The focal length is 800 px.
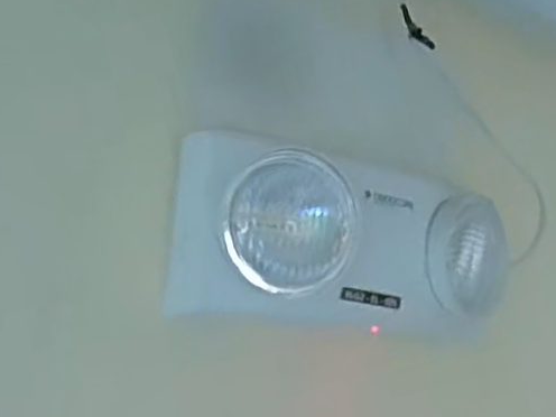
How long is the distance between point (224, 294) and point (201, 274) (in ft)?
0.07

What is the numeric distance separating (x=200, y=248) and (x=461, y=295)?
0.752 ft

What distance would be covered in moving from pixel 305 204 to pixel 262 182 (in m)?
0.04

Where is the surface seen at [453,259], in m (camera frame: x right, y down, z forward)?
(0.146, 0.042, 0.656)

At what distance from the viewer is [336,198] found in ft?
1.91

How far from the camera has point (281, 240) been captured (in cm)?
55.9

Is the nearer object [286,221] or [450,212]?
[286,221]

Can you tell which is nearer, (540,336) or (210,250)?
(210,250)

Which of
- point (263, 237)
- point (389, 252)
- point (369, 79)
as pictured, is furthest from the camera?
point (369, 79)

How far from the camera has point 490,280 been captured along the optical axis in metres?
0.67

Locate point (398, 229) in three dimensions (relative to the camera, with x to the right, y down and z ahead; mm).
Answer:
(97, 17, 639)

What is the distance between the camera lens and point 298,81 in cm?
71.2

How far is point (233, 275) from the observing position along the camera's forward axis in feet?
1.84

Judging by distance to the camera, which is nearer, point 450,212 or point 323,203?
point 323,203

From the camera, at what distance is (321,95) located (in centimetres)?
71.1

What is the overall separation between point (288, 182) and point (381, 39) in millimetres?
228

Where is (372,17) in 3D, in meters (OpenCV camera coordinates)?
(0.088, -0.177, 0.731)

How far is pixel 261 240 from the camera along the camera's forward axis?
0.56 meters

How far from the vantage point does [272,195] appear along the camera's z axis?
56.4 cm

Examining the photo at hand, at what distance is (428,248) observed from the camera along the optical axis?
64.8 centimetres

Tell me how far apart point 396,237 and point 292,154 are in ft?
0.41

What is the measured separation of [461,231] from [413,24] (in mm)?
202

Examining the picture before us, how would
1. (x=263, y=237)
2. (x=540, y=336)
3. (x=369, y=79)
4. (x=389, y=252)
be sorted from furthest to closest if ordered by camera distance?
(x=540, y=336), (x=369, y=79), (x=389, y=252), (x=263, y=237)
